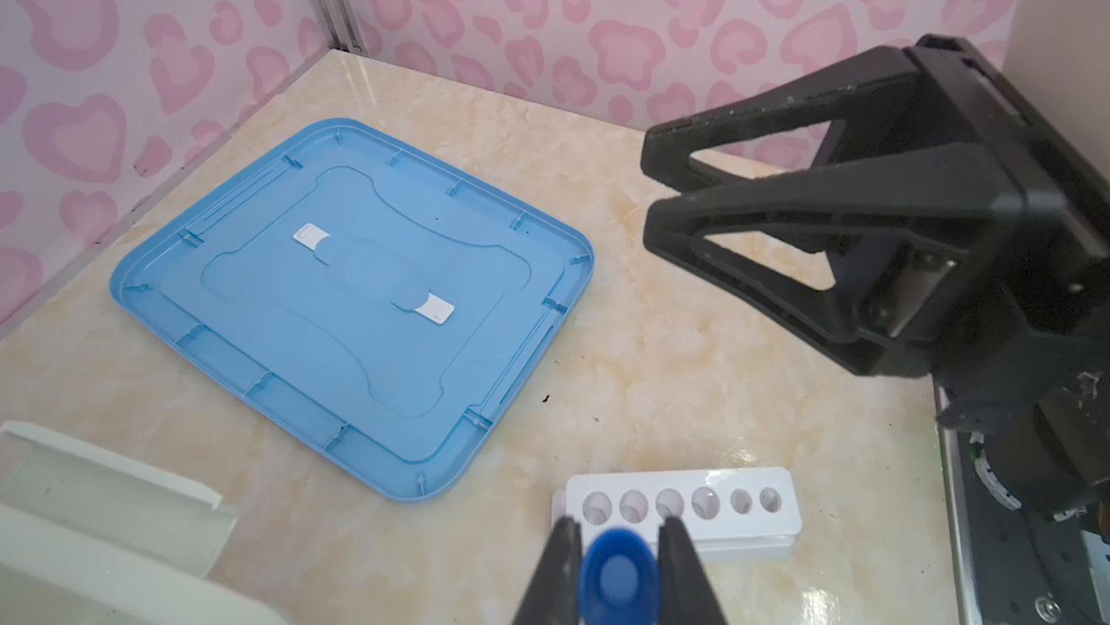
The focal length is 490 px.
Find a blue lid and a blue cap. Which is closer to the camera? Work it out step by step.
Blue lid: pixel (363, 288), depth ≈ 41.0 cm
Blue cap: pixel (616, 568), depth ≈ 7.7 cm
Compare the depths: 7.7 < 41.0
Closer: blue cap
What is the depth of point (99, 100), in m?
0.42
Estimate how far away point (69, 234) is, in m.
0.42
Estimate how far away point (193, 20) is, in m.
0.48
